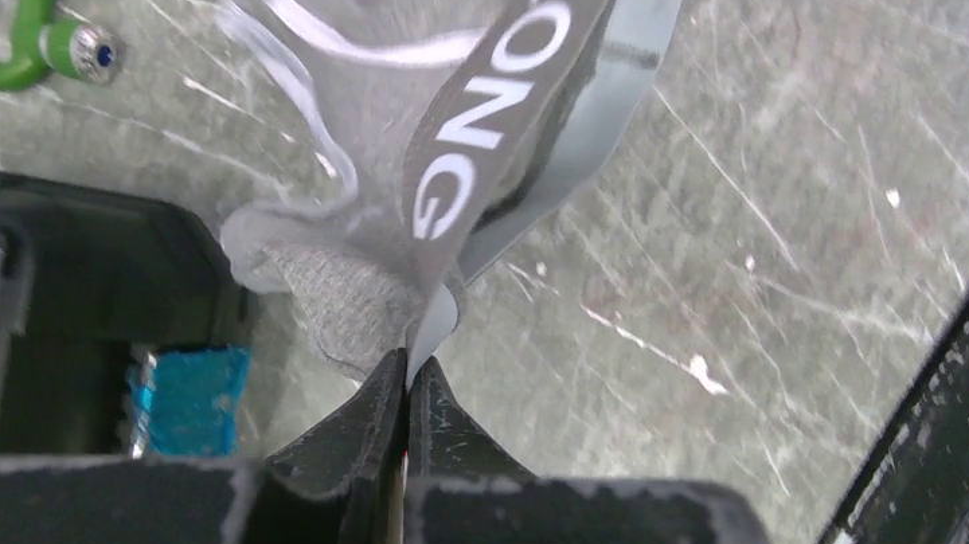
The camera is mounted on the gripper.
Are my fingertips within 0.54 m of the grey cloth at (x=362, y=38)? Yes.
